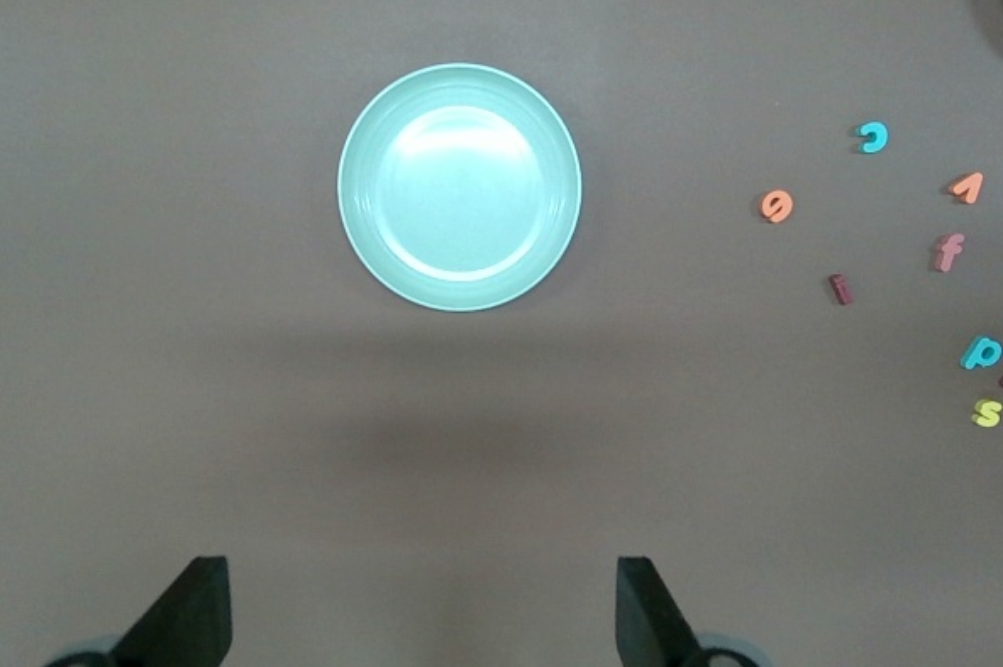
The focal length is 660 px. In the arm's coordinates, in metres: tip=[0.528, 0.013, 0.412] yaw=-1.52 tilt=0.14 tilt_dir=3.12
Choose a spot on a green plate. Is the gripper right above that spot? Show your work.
Green plate: pixel (458, 187)
Where the gripper would land: (458, 289)
Error right in the picture ≈ 0.001 m
Error up in the picture ≈ 0.084 m
Picture right, in the arm's axes = (cos(yaw), sin(yaw)) = (cos(-1.52), sin(-1.52)) = (0.051, -0.999)
Picture up, in the arm's axes = (-sin(yaw), cos(yaw)) = (0.999, 0.051)
Move = error right × picture right + error up × picture up = 0.001 × (0.051, -0.999) + 0.084 × (0.999, 0.051) = (0.084, 0.003) m
Target = tip + move = (0.528, 0.013) + (0.084, 0.003) = (0.612, 0.016) m
Distance to move = √(0.084² + 0.003²) = 0.084 m
Lined up (within 0.02 m)? 0.084 ≥ 0.02, so no
